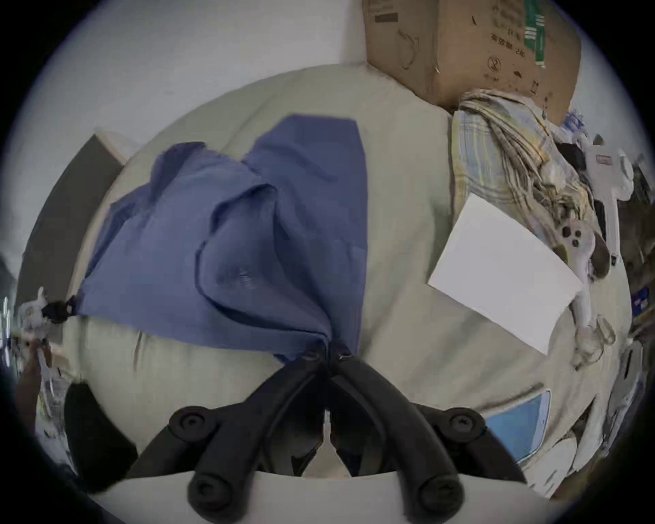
1. What distance is point (379, 118) from the camera at?
(A) 24 cm
(B) 16 cm
(A) 24 cm
2. Work out which of point (237, 364) and point (268, 105) is closer to the camera.
(A) point (237, 364)
(B) point (268, 105)
(A) point (237, 364)
3. So how far away from us is point (491, 307) in this picture?
(A) 3 cm
(B) 23 cm
(C) 5 cm
(D) 11 cm
(D) 11 cm
4. How far is point (237, 364) to point (289, 204)?
(A) 3 cm
(B) 16 cm
(C) 10 cm
(D) 6 cm
(B) 16 cm
